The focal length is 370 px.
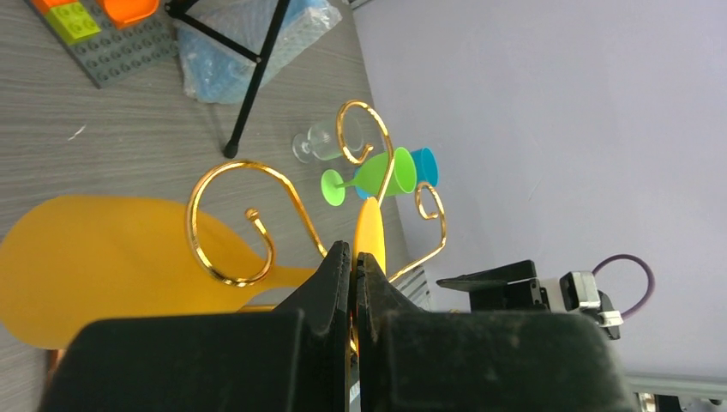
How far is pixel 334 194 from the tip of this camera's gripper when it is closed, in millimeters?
608

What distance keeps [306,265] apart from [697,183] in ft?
2.45

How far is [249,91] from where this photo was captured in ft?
1.59

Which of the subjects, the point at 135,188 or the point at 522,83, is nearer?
the point at 135,188

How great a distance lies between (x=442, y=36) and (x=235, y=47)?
0.59m

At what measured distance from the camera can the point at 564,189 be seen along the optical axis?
31.76 inches

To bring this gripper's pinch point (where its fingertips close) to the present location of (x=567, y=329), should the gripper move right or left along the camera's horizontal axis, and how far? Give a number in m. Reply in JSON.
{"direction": "right", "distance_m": 0.022}

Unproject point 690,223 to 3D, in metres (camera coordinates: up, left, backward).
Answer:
(-0.032, -0.630, -0.706)

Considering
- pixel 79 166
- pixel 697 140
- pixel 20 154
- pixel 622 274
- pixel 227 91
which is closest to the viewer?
pixel 20 154

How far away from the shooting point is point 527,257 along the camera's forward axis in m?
0.87

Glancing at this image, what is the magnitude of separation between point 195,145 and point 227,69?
0.11 m

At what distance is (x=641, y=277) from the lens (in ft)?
2.49

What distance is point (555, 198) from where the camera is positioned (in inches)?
32.24

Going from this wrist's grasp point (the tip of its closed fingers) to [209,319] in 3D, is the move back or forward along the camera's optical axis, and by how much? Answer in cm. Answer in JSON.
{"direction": "back", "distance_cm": 11.4}

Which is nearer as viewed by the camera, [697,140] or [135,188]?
[135,188]

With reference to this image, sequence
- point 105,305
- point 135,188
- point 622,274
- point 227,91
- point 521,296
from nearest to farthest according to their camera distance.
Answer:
1. point 105,305
2. point 135,188
3. point 521,296
4. point 227,91
5. point 622,274

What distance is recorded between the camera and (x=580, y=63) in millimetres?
752

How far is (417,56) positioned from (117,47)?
67.4 centimetres

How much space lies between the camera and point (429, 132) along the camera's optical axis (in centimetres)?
94.1

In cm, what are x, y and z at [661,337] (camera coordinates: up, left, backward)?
(-27.2, -62.0, -76.3)

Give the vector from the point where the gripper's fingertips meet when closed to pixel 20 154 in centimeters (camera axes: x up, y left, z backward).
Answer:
(6.9, 32.8, -20.4)

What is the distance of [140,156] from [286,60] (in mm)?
226

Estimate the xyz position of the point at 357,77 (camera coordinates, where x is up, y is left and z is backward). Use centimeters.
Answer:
(32.0, 1.6, -91.6)

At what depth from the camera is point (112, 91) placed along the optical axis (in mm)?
433

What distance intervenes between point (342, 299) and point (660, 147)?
860 millimetres

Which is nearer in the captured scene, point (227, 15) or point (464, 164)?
point (227, 15)

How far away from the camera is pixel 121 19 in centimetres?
43.6
